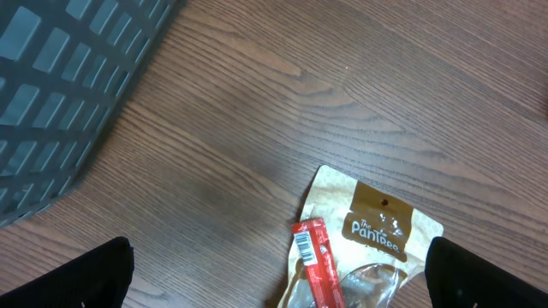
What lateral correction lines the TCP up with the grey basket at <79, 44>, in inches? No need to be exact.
Left: 5 in
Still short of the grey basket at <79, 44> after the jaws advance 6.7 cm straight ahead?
Yes
